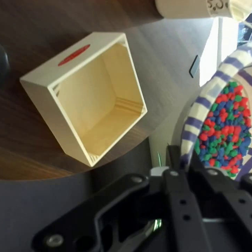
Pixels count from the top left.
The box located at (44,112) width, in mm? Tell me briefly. The box located at (44,112) is roughly 142 millimeters across.
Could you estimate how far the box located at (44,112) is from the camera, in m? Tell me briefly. Relative to the camera, the box located at (44,112) sits at a depth of 0.324 meters.
